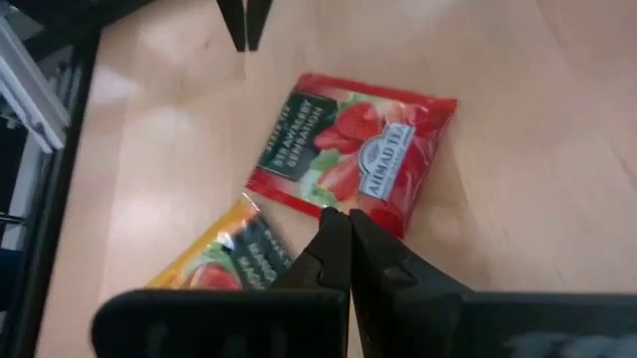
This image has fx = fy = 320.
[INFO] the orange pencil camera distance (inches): No orange pencil in this image.
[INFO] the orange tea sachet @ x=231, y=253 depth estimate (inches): 5.8
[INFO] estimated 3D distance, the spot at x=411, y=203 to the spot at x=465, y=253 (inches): 1.0
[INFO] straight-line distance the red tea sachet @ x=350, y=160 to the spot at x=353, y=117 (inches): 0.8
